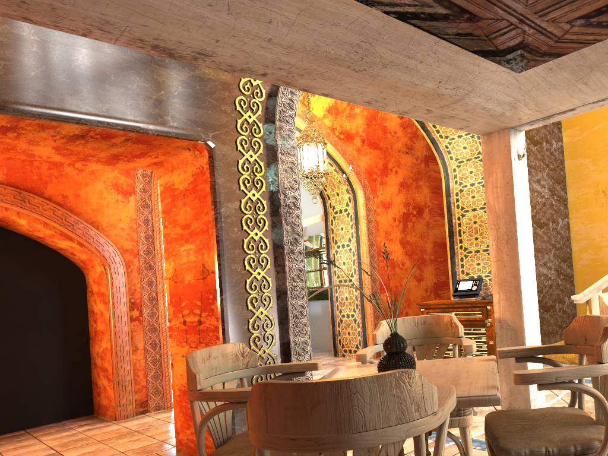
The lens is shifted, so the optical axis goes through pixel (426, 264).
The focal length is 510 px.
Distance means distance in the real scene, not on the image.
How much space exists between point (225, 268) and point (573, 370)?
3.10 metres

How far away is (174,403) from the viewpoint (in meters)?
4.84

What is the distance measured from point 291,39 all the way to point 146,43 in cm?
55

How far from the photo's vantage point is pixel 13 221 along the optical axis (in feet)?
19.3

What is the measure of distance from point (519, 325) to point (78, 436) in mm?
5285

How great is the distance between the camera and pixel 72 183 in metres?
6.16

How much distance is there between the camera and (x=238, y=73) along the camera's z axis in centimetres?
232

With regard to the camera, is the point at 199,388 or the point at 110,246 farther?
the point at 110,246

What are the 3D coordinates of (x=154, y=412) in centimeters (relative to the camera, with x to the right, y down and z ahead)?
(-350, 194, 659)

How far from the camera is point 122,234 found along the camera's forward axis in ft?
21.4

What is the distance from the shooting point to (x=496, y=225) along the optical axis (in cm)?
372

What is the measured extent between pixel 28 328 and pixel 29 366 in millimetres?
478

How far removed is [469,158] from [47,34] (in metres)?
5.43

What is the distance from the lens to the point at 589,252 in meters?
8.72

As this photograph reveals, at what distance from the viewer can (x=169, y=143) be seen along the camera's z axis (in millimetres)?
4107

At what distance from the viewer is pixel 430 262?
11.0 m

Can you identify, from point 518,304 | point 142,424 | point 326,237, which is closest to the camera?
point 518,304

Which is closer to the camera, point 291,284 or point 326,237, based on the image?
point 291,284

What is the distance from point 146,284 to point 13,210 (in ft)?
5.37

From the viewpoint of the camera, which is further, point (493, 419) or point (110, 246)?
point (110, 246)

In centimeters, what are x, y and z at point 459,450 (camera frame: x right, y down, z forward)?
(23, 115, 311)

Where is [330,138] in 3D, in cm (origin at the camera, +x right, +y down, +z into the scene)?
(-176, -228, 913)

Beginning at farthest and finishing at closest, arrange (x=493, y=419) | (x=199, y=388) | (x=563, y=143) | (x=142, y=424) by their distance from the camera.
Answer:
(x=563, y=143) → (x=142, y=424) → (x=493, y=419) → (x=199, y=388)
